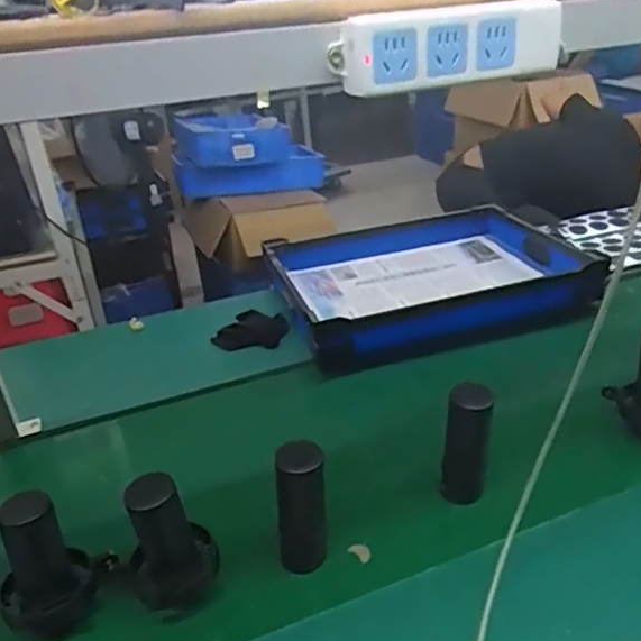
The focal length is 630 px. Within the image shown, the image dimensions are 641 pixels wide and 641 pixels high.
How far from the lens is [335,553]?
0.796m

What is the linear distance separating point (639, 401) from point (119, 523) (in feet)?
2.500

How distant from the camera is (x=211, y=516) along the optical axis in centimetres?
89.2

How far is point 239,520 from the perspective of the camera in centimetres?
89.3

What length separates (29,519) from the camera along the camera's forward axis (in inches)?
26.54

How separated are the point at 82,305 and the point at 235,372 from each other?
839 mm

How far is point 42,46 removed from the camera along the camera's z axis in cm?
42.8

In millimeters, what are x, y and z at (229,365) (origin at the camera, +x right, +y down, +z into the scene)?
(-183, 90, 1280)

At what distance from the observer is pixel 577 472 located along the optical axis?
3.103 ft

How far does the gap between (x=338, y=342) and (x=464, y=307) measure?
0.954 feet

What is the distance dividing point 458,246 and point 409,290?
0.761ft

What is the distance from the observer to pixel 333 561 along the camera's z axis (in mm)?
786

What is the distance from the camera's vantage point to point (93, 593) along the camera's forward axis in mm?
733

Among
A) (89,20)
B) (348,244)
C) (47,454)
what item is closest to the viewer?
(89,20)

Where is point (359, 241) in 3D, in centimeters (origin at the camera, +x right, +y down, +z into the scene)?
(10.9, -21.8, 175.5)

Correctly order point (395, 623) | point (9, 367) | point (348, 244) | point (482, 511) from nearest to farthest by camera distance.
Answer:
point (395, 623) < point (482, 511) < point (9, 367) < point (348, 244)

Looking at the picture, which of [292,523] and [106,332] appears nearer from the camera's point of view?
[292,523]

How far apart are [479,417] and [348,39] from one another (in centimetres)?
50.2

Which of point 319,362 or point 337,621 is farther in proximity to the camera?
point 319,362

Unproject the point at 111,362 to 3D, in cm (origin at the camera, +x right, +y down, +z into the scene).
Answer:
(-44.9, 8.9, 137.3)

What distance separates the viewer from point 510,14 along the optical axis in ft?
1.535

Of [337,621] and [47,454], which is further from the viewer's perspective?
[47,454]

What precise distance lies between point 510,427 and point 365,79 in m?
0.758
